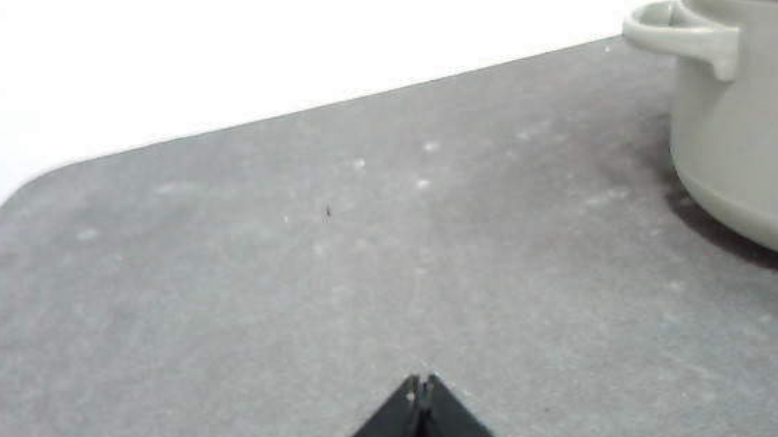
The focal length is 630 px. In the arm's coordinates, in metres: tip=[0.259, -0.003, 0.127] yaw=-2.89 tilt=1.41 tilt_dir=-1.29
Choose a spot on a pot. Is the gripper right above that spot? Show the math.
Pot: pixel (761, 32)
Spot straight below the gripper: below the picture
Gap right in the picture ~ 0.155 m
Gap up in the picture ~ 0.193 m
Picture right, in the arm's axes = (cos(yaw), sin(yaw)) = (cos(-2.89), sin(-2.89)) = (-0.969, -0.249)
Picture up, in the arm's axes = (-sin(yaw), cos(yaw)) = (0.249, -0.969)
Move = gap right * picture right + gap up * picture up = 0.155 * (-0.969, -0.249) + 0.193 * (0.249, -0.969) = (-0.102, -0.226) m
Target = tip + move = (0.259, -0.003) + (-0.102, -0.226) = (0.157, -0.229) m
Distance to move = sqrt((-0.102)**2 + (-0.226)**2) = 0.248 m
Lined up (within 0.02 m)? 0.248 >= 0.02, so no
